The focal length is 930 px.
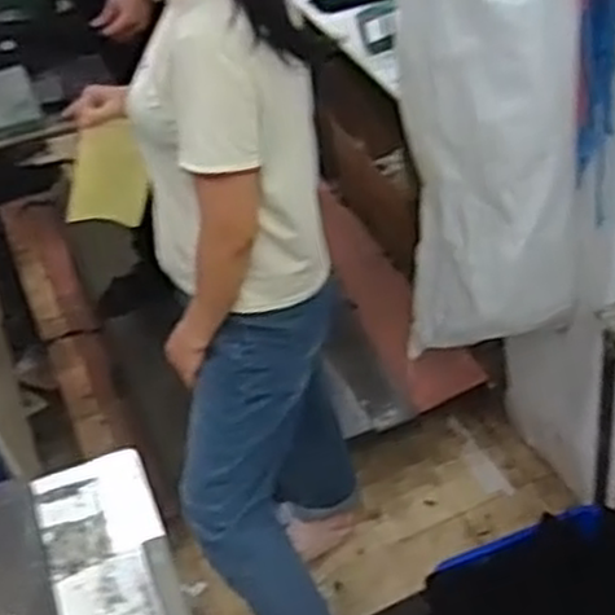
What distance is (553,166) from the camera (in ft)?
4.768

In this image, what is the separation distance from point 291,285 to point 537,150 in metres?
0.442

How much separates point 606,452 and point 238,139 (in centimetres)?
98.7

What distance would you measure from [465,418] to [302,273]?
3.365 feet

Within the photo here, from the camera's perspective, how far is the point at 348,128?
2.751 meters

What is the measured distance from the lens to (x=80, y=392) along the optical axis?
2591 millimetres

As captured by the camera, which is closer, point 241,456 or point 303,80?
point 303,80

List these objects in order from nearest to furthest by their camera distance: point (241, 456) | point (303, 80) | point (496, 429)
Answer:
point (303, 80)
point (241, 456)
point (496, 429)

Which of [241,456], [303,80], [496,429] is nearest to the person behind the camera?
[303,80]

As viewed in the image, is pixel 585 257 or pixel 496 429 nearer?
pixel 585 257

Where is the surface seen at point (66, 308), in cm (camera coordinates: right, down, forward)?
(-68.9, 1.7, 287.9)

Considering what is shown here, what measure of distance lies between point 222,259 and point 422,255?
1.529ft

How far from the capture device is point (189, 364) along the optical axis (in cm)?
155.4

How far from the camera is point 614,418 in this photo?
1.753 metres

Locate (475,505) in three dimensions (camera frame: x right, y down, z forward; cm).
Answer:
(39.3, 46.3, 210.4)

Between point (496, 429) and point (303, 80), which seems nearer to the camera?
point (303, 80)

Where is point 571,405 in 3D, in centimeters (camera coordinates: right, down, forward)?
(58.2, 21.5, 197.4)

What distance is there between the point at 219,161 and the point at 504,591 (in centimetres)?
83.3

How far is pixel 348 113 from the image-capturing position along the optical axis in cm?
272.6

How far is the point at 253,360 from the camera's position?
1.550m

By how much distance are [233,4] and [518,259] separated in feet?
2.065

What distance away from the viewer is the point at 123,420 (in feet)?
8.058

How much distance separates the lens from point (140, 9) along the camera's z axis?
6.343 feet
